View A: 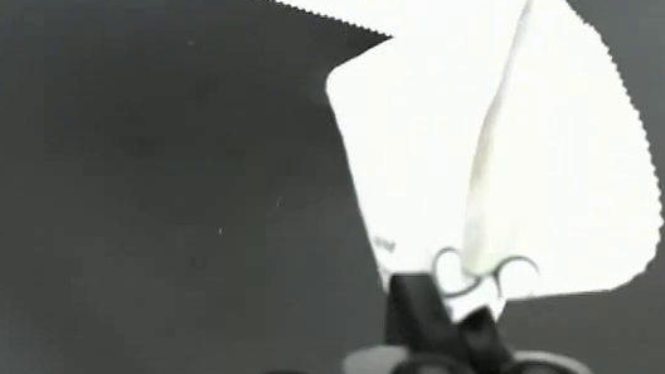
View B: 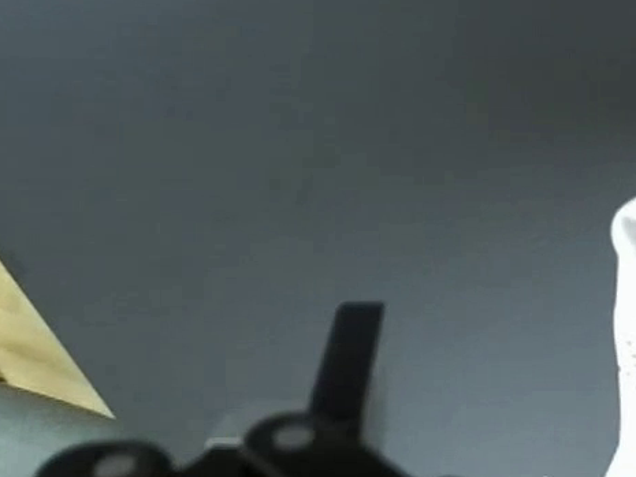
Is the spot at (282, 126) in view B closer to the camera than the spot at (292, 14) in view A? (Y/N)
N

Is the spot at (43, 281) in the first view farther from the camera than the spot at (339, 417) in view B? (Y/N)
Y

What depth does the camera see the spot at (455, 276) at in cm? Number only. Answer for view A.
16.7

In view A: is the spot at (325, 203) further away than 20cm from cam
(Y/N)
Y

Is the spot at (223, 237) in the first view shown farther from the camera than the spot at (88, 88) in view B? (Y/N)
N

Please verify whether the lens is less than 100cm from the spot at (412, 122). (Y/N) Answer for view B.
Y

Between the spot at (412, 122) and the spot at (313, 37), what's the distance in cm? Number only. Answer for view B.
6.2

